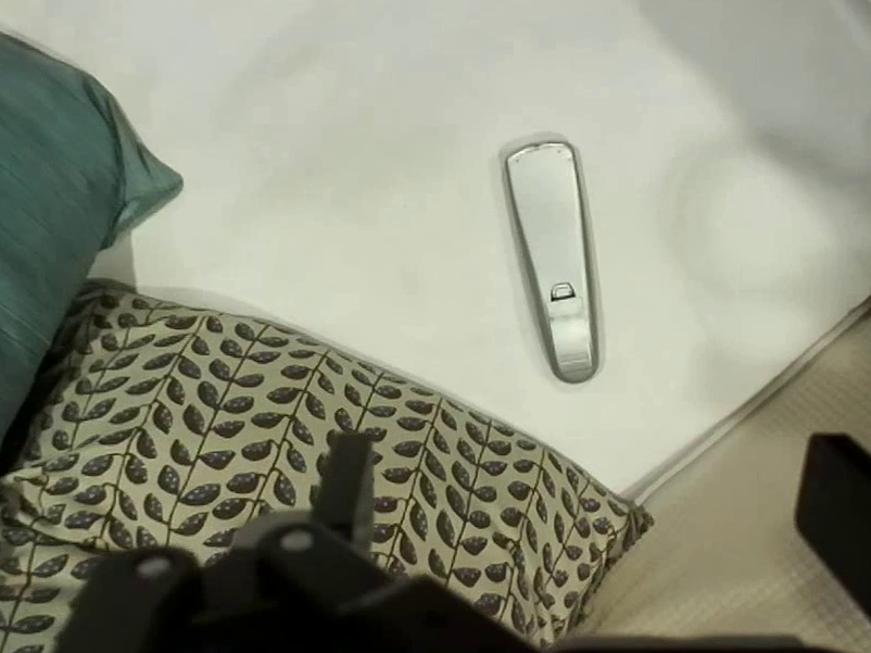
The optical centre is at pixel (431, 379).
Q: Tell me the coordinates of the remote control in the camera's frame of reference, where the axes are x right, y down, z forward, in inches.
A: 3.2, -3.6, 21.3
